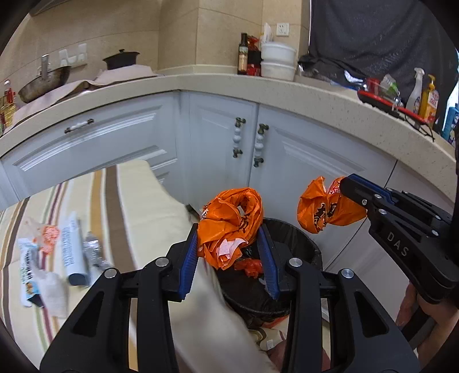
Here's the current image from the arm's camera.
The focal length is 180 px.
- Set the gripper width for the orange plastic bag at (223, 232): how wide is it in centimetres? Just the number.
= 3.6
